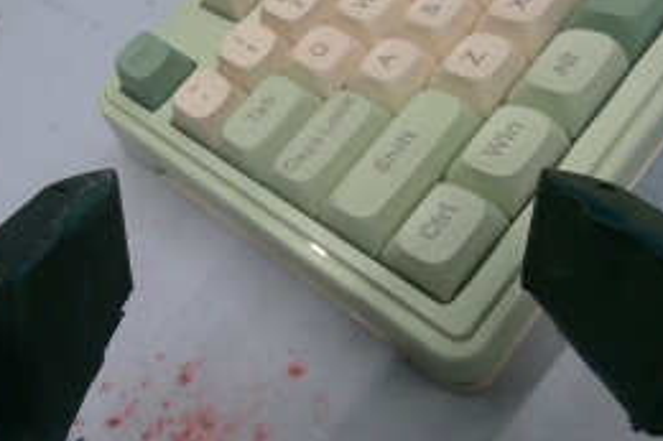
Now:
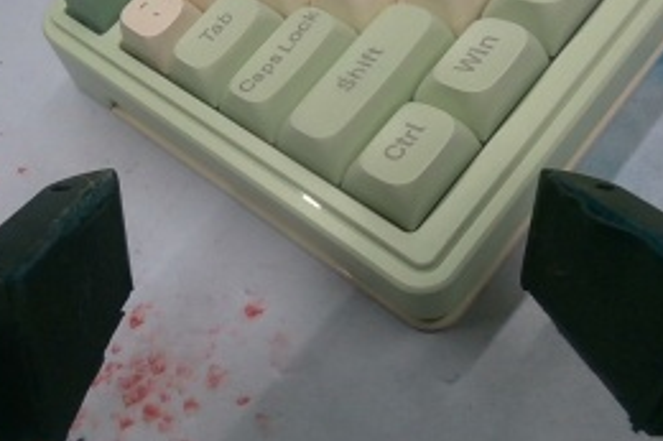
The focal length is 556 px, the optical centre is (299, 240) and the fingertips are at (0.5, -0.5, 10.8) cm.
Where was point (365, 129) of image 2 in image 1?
[401, 208]
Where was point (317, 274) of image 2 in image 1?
[357, 337]
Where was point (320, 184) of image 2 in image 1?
[359, 257]
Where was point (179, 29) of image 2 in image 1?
[227, 110]
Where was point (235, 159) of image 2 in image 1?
[278, 229]
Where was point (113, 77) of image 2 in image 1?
[163, 150]
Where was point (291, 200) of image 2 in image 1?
[330, 268]
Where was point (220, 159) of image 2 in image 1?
[265, 230]
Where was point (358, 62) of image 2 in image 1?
[393, 145]
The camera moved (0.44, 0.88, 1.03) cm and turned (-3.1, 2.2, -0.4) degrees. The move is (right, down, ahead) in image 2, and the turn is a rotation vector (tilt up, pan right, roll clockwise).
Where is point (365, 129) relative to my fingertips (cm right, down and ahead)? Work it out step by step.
Match in image 1: (401, 208)
Lens distortion: small
Without the rotation = (401, 208) rotated by (3.1, -2.2, 0.4) degrees = (380, 179)
Parallax in y = 179 - 129 = 50 px
Pixels from centre = 179 - 240 = -61 px
Depth = (focal length * move down - pixels from centre * move ahead) / parallax = (556 * 0.88 - (-61) * 1.03) / 50 = (489.28 - (-62.83)) / 50 = 552.11 / 50 = 11.0 cm
Right of the camera = (x - centre x) * depth / focal length = (365 - 299) * 11.0 / 556 = 1.3 cm
Down from the camera = (y - centre y) * depth / focal length = (129 - 240) * 11.0 / 556 = -2.2 cm
From the fingertips = (right, down, depth) - fingertips = (1.3, -2.2, 11.0) - (0.5, -0.5, 10.8) = (0.8, -1.7, 0.2) cm
Between the fingers? maybe
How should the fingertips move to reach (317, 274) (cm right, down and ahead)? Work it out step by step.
Match in image 1: (357, 337)
Lens distortion: small
Without the rotation = (357, 337) rotated by (3.1, -2.2, 0.4) degrees = (335, 306)
Parallax in y = 306 - 274 = 32 px
Pixels from centre = 306 - 240 = 66 px
Depth = (focal length * move down - pixels from centre * move ahead) / parallax = (556 * 0.88 - 66 * 1.03) / 32 = (489.28 - 67.98) / 32 = 421.3 / 32 = 13.2 cm
Right of the camera = (x - centre x) * depth / focal length = (317 - 299) * 13.2 / 556 = 0.4 cm
Down from the camera = (y - centre y) * depth / focal length = (274 - 240) * 13.2 / 556 = 0.8 cm
From the fingertips = (right, down, depth) - fingertips = (0.4, 0.8, 13.2) - (0.5, -0.5, 10.8) = (-0.1, 1.3, 2.4) cm
Between the fingers? no
